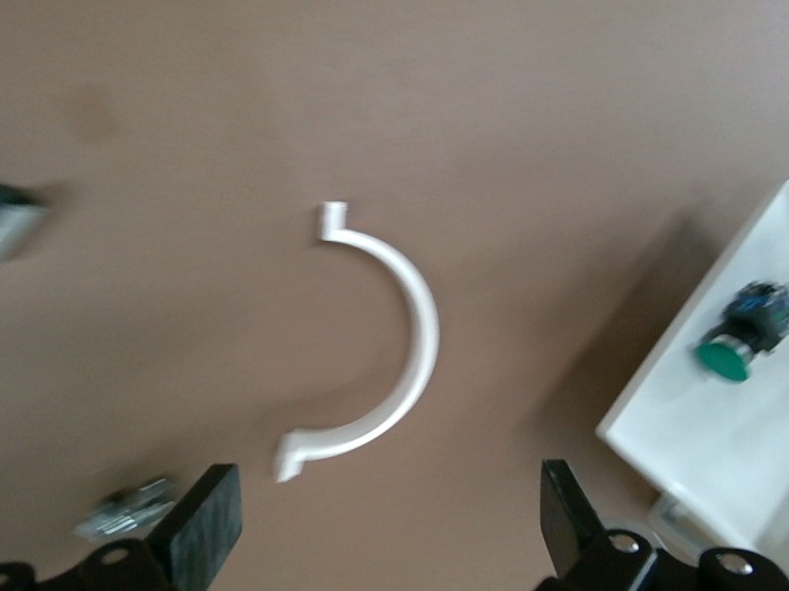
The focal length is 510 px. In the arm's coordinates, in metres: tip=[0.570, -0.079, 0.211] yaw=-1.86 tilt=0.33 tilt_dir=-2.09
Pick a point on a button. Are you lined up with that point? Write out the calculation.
Button: at (733, 345)
Spot straight below the gripper: (318, 324)
Offset right in the picture ≈ 0.285 m
Offset up in the picture ≈ -0.021 m
Picture right, in the arm's axes = (cos(yaw), sin(yaw)) = (cos(-1.86), sin(-1.86)) = (-0.285, -0.958)
Picture up, in the arm's axes = (-sin(yaw), cos(yaw)) = (0.958, -0.285)
Move = offset right × picture right + offset up × picture up = 0.285 × (-0.285, -0.958) + (-0.021) × (0.958, -0.285) = (-0.101, -0.267) m
Target = tip + move = (0.570, -0.079) + (-0.101, -0.267) = (0.469, -0.346) m
Distance to move = √((-0.101)² + (-0.267)²) = 0.285 m
Lined up (within 0.02 m)? 0.285 ≥ 0.02, so no
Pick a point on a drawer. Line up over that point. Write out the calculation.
Drawer: at (738, 445)
Spot straight below the gripper: (318, 324)
Offset right in the picture ≈ 0.332 m
Offset up in the picture ≈ -0.119 m
Picture right, in the arm's axes = (cos(yaw), sin(yaw)) = (cos(-1.86), sin(-1.86)) = (-0.285, -0.958)
Picture up, in the arm's axes = (-sin(yaw), cos(yaw)) = (0.958, -0.285)
Move = offset right × picture right + offset up × picture up = 0.332 × (-0.285, -0.958) + (-0.119) × (0.958, -0.285) = (-0.209, -0.284) m
Target = tip + move = (0.570, -0.079) + (-0.209, -0.284) = (0.361, -0.363) m
Distance to move = √((-0.209)² + (-0.284)²) = 0.353 m
Lined up before the move (within 0.02 m)? 0.353 ≥ 0.02, so no
